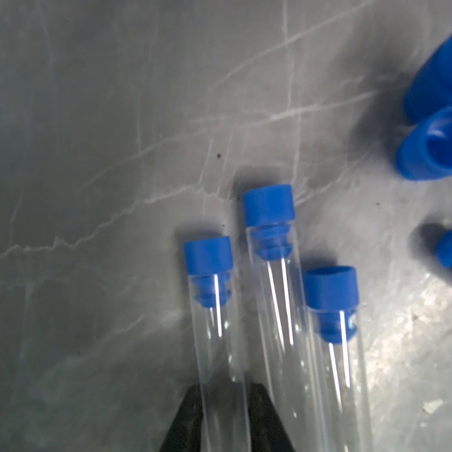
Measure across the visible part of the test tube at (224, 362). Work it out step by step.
True size ≈ 1.6 cm
Endpoints: (198, 365), (243, 360)
Size in the image = √((243 - 198)² + (365 - 360)²) = 45 px
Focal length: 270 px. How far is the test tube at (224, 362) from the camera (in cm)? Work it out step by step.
Distance = focal length · true size / size in the image = 270 · 1.6 / 45 = 9.6 cm
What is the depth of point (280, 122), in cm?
9.0
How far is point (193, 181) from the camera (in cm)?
9.5
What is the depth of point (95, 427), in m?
0.105
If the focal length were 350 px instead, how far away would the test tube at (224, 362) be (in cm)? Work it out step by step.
Distance = focal length · true size / size in the image = 350 · 1.6 / 45 = 12.4 cm
